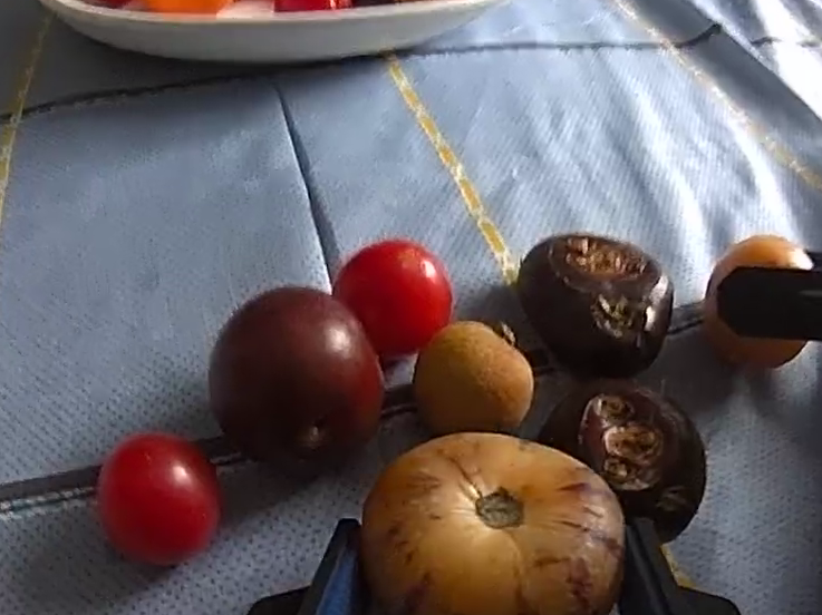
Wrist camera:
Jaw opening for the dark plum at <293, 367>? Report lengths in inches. Close to 1.4 in.
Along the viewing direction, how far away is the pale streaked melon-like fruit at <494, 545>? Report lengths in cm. The camera is 10.7 cm from the pale streaked melon-like fruit at <494, 545>.
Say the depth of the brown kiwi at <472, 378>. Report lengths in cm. Maybe 15.0 cm.
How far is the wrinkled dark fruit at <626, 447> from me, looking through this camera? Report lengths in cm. Estimated at 14.7 cm.
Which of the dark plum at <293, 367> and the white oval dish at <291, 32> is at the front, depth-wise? It looks like the dark plum is nearer.
